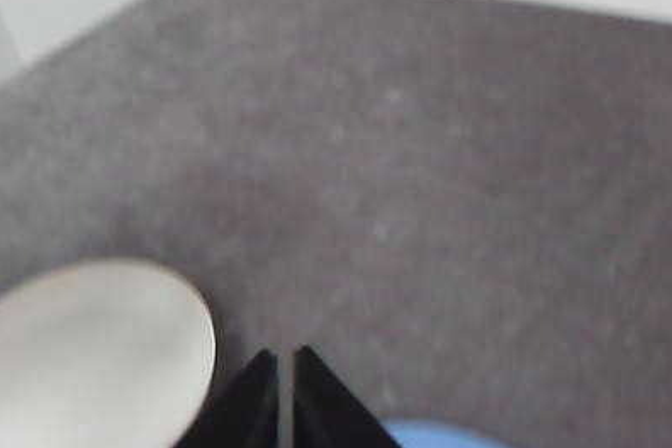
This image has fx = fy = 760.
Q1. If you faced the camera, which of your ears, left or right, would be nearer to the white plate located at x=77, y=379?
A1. right

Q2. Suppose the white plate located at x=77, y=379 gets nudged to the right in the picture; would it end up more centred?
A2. yes

